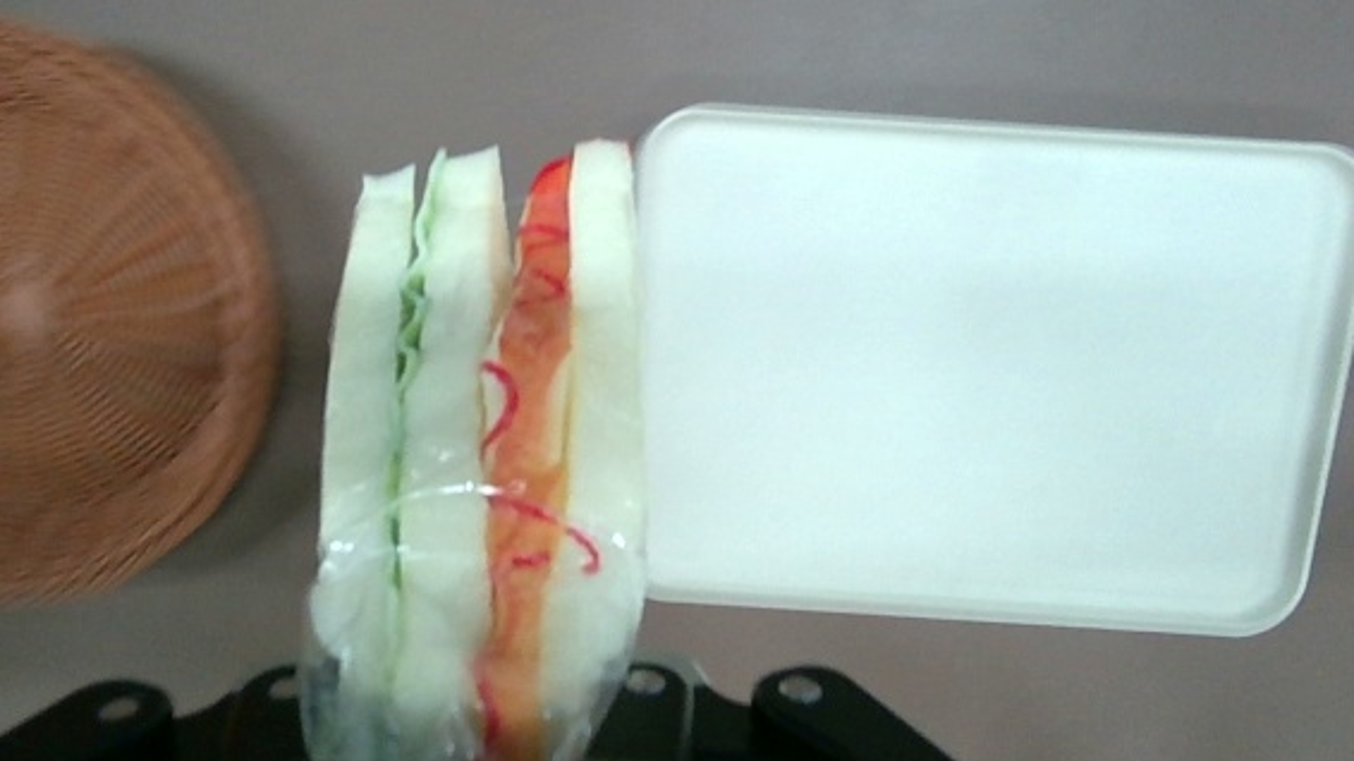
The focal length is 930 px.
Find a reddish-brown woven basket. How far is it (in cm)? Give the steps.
Position in the image: (53, 317)
Edges: (51, 37), (51, 597)
Span in the image = 597 - 37 = 560 px
Actual span ~ 28.2 cm
Depth = focal length * actual span / span in the image = 930 * 28.2 / 560 = 46.8 cm
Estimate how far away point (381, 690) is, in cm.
11.9
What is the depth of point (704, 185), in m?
0.485
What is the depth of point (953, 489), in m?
0.503
